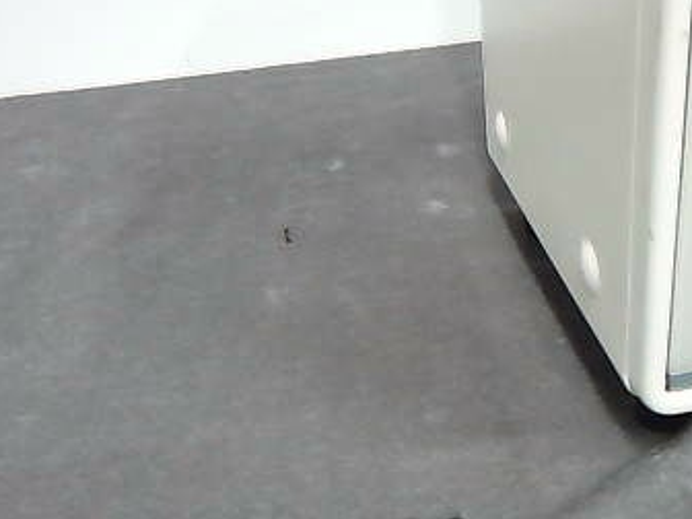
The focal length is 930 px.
[request] How much further away from here is the surface at x=97, y=81 than the surface at x=149, y=447? Roughly is fine.
[reply] About 36 centimetres further away.
[request] At what distance from the camera does the surface at x=149, y=464 appear? Roughly is fine.
[reply] Around 32 centimetres.
[request] how far is the surface at x=149, y=447 from the surface at x=602, y=89 in real life
Roughly is fine.
[reply] Straight line: 19 centimetres.
